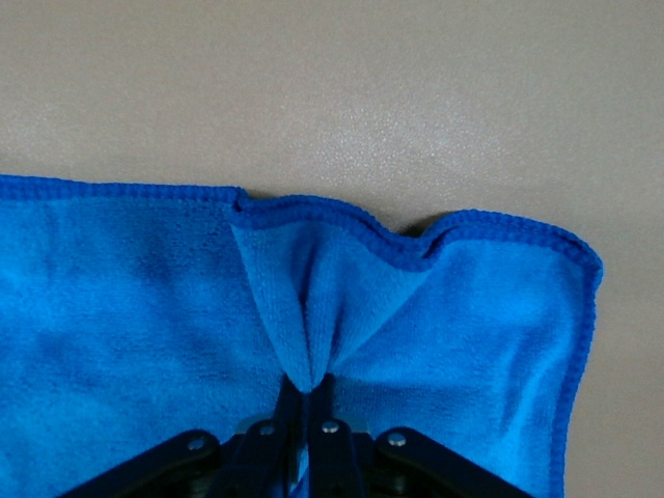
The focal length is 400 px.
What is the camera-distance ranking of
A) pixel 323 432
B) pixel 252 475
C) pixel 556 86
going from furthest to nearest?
pixel 556 86
pixel 323 432
pixel 252 475

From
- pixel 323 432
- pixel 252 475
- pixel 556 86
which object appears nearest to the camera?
pixel 252 475

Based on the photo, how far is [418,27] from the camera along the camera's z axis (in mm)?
133

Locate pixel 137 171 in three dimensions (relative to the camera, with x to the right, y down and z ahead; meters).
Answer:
(-0.068, -0.027, 0.138)

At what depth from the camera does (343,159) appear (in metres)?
0.139

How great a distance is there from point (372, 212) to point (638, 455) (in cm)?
14.4

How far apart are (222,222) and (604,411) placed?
0.534ft

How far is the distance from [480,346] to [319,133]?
9.5 centimetres

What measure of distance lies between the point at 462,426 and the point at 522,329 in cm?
4.3

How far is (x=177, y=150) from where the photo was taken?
0.137 m

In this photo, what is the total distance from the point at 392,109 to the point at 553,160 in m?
0.060

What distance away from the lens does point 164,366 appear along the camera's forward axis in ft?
0.476

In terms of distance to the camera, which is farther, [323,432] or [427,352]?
[427,352]

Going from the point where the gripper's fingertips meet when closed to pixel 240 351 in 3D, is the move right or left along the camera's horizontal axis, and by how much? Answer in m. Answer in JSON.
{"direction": "left", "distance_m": 0.023}

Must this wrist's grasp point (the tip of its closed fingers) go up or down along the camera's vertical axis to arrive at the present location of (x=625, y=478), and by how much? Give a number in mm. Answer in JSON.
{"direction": "down", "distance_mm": 32}

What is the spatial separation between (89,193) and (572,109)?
0.169 m

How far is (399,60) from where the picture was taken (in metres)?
0.135

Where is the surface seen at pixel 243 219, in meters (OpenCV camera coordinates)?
(-0.030, -0.010, 0.134)

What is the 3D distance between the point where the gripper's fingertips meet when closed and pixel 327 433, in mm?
51

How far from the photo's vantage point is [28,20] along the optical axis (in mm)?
130

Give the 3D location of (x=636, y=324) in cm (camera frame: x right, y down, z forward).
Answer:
(11.5, 2.8, 15.1)

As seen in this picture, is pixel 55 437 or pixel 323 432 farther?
pixel 55 437

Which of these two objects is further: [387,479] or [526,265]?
[526,265]

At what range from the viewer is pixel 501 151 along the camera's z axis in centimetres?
14.0

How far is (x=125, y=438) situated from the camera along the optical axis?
0.149 meters

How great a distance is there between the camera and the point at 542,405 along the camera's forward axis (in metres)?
0.150

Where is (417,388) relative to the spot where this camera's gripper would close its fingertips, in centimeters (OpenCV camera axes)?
(4.1, -0.9, -1.7)
